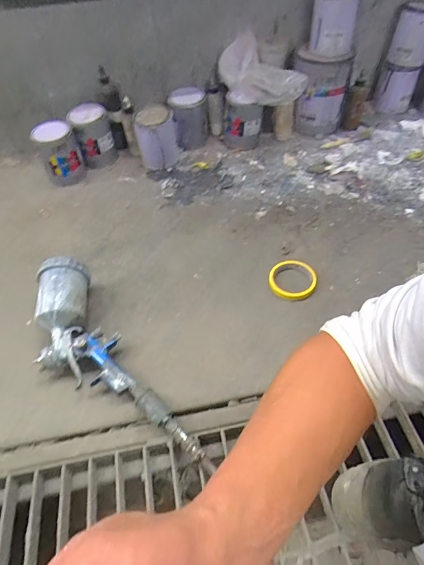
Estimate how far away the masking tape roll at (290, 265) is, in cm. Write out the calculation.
Edges: (268, 280), (317, 280)
Real size ≈ 10.3 cm
Apparent size = 317 - 268 = 49 px
Focal length ≈ 370 px
Distance from the camera = focal length * real size / apparent size = 370 * 10.3 / 49 = 77.8 cm
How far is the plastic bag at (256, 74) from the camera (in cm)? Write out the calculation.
Edges: (226, 47), (293, 101)
Real size ≈ 23.0 cm
Apparent size = sqrt((293 - 226)^2 + (101 - 47)^2) = 86 px
Distance from the camera = focal length * real size / apparent size = 370 * 23.0 / 86 = 99.0 cm
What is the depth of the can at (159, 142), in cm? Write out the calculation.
Edges: (149, 105), (165, 170)
Real size ≈ 18.4 cm
Apparent size = sqrt((165 - 149)^2 + (170 - 105)^2) = 67 px
Distance from the camera = focal length * real size / apparent size = 370 * 18.4 / 67 = 101.6 cm
